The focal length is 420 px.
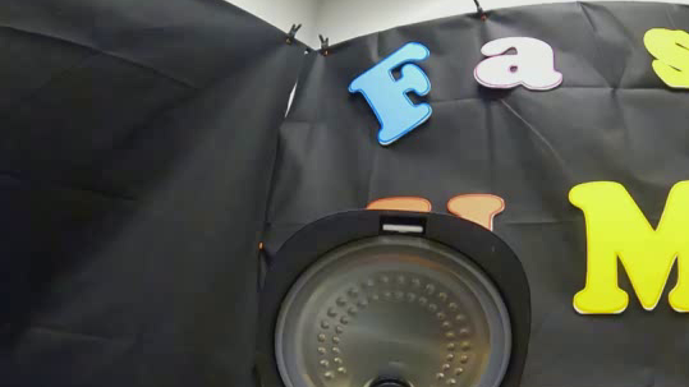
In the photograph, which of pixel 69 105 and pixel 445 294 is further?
pixel 69 105

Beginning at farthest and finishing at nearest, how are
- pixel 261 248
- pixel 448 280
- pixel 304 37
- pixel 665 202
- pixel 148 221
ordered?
pixel 304 37 > pixel 261 248 > pixel 148 221 > pixel 665 202 > pixel 448 280

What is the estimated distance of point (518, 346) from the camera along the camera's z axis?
0.273 meters

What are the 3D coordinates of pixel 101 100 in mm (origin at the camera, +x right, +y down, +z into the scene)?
(-547, -280, 799)

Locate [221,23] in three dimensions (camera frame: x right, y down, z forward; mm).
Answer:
(-355, -598, 1082)

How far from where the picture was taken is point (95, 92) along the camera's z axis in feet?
2.569

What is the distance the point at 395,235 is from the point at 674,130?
785 mm

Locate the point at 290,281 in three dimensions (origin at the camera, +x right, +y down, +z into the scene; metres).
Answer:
(-0.042, 0.076, 0.304)

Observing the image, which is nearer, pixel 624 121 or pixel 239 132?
pixel 624 121

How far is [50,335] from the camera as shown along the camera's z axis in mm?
641

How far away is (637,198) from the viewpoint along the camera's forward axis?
2.158 feet

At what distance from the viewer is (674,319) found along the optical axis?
0.530 meters

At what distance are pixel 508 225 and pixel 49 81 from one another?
1057 millimetres

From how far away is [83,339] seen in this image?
2.262 feet

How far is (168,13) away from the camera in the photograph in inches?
36.59

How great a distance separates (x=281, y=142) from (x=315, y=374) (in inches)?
38.47

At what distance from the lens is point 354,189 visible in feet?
3.511

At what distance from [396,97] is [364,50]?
0.293m

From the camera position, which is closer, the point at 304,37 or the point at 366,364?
the point at 366,364

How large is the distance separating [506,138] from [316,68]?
0.727 metres

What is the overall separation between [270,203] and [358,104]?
42.4 centimetres

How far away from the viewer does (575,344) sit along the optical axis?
0.618 m

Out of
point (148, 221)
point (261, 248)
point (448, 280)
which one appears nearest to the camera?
point (448, 280)
